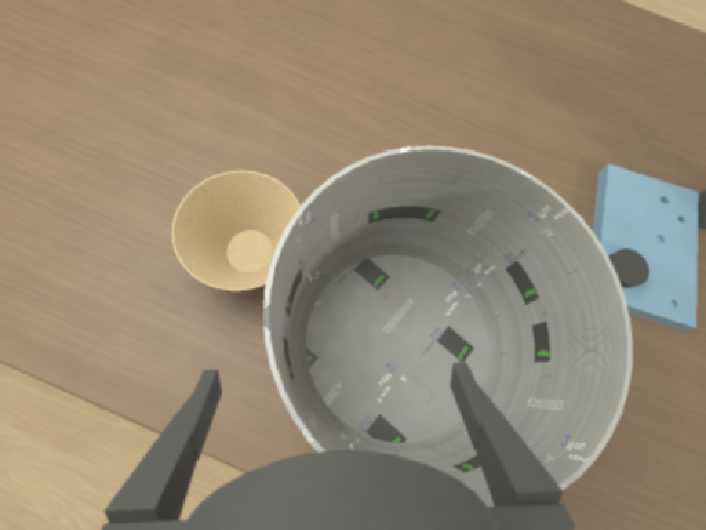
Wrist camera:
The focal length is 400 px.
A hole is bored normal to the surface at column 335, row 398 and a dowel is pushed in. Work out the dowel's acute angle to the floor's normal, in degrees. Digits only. 0
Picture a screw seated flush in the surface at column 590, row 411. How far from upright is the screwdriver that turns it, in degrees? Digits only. 90
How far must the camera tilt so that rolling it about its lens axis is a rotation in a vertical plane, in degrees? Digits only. 71
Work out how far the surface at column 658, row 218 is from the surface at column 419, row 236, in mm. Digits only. 228
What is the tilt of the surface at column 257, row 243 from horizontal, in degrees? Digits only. 0
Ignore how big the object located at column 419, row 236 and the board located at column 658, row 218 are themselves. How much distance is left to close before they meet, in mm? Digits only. 87
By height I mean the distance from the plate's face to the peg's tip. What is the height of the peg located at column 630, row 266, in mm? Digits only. 9
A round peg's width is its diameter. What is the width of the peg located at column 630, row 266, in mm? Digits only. 33
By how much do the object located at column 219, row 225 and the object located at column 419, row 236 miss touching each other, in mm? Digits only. 9
